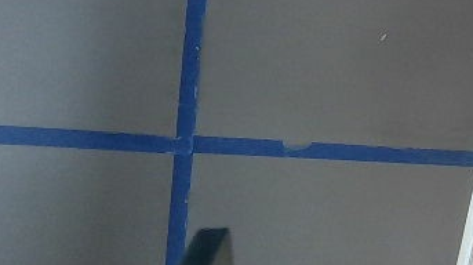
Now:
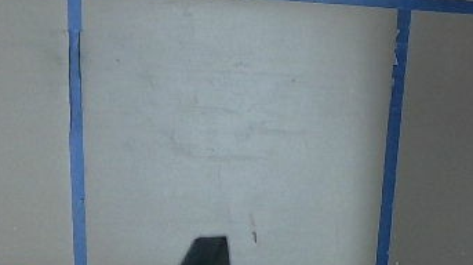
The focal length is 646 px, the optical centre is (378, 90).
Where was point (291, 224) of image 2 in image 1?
out of view
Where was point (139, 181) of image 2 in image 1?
out of view
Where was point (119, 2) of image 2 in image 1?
out of view
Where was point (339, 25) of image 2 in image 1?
out of view
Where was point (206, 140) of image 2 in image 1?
out of view
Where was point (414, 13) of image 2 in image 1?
out of view
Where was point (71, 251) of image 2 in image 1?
out of view
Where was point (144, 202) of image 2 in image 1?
out of view
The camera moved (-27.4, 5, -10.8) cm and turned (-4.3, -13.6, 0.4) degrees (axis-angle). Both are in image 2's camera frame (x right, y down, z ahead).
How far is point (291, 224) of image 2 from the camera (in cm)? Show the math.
Same point in image 1: out of view, so can't triangulate
Estimated depth ≈ 50.6 cm
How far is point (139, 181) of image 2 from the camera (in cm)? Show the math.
Same point in image 1: out of view, so can't triangulate
Estimated depth ≈ 49.4 cm
